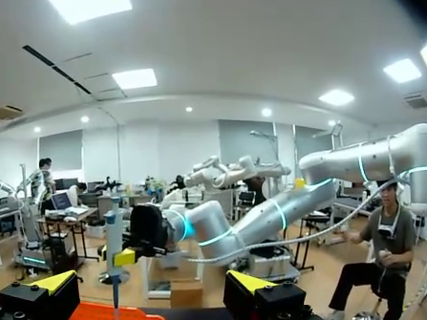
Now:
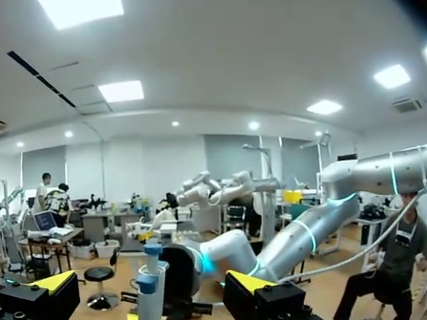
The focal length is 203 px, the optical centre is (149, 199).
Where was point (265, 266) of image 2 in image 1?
[235, 233]
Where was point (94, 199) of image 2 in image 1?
[109, 181]
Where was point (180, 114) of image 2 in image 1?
[193, 100]
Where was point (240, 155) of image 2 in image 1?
[251, 140]
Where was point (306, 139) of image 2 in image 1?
[320, 128]
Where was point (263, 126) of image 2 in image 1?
[275, 114]
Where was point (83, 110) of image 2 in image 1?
[99, 96]
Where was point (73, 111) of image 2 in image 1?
[88, 97]
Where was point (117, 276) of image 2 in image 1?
hidden
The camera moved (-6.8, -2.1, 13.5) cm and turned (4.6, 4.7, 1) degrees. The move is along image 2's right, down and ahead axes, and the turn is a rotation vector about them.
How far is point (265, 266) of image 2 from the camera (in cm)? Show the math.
Match in image 1: (235, 233)
Lens distortion: too large to triangulate
Estimated depth ≈ 38.0 cm
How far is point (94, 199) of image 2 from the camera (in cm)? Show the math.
Match in image 1: (109, 181)
Lens distortion: small
With the camera's turn undone = (109, 181) rotated by (-4.6, -4.7, -1) degrees = (91, 198)
Disparity in x = 91 - 94 = -3 px, too small to triangulate
Estimated depth ≈ 444.0 cm
